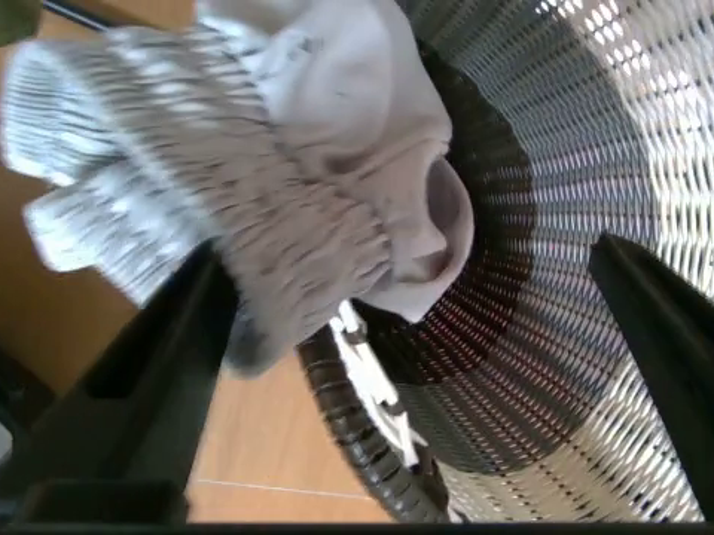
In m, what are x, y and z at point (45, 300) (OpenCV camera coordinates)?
(-0.351, 0.038, 0.562)

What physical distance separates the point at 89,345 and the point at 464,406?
44.6 cm

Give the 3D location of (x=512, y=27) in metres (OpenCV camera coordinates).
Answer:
(0.144, -0.221, 0.434)

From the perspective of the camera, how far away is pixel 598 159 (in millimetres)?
458

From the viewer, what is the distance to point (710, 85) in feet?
1.111

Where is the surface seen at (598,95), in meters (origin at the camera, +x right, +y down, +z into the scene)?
(0.219, -0.156, 0.421)

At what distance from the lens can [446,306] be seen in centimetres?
62.5

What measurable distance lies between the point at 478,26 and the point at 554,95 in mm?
101

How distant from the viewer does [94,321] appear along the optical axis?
579 mm

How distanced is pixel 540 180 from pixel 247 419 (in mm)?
497

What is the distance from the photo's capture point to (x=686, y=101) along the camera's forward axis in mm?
358

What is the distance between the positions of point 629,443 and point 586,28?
0.359 metres

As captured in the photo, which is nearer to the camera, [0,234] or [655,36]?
[655,36]

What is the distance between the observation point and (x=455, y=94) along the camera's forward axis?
553 mm

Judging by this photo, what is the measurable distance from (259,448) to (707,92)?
25.91 inches

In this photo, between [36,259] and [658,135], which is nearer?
[658,135]

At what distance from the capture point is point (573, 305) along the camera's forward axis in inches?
20.18

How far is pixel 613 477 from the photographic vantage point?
0.403 metres

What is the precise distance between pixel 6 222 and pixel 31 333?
12.8cm

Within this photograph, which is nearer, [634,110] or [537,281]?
[634,110]

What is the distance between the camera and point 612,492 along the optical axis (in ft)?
1.291
